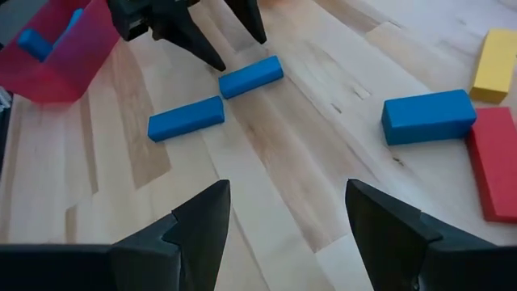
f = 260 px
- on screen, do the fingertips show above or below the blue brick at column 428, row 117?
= Below.
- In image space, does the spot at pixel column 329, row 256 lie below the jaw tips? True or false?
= True.
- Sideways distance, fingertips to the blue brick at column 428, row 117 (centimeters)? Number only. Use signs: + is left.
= -12.0
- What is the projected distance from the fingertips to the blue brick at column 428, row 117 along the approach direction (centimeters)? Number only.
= 10.4
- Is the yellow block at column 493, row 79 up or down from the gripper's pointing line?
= up
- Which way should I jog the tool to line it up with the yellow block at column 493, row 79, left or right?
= right
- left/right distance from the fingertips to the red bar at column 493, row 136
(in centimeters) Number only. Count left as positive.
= -16.6
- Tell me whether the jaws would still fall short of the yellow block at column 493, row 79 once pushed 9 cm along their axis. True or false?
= True.
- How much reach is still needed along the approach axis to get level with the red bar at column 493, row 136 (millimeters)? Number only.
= 93
